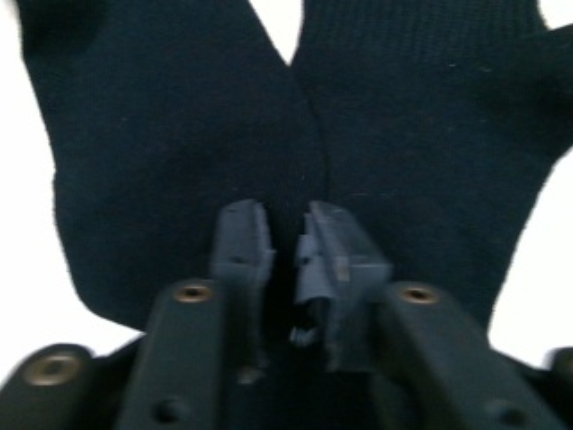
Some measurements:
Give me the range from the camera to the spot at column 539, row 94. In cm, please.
10.8 centimetres
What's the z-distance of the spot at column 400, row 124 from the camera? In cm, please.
10.9 centimetres
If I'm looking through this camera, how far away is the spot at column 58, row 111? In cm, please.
11.6 centimetres
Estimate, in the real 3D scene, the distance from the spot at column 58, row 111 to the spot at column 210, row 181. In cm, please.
5.7 centimetres
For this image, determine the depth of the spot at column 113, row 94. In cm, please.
11.6 centimetres
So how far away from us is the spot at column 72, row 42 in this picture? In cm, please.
12.3 centimetres
